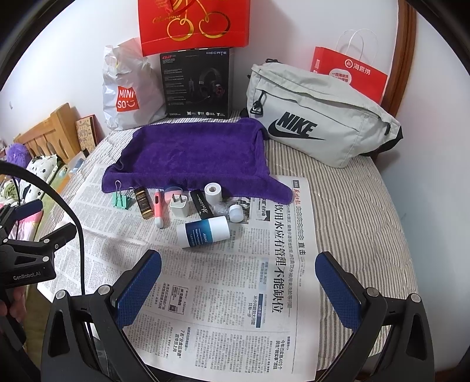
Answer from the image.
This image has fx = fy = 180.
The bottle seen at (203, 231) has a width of 37 millimetres.
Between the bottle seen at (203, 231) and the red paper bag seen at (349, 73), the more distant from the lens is the red paper bag.
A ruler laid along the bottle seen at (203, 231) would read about 76 millimetres.
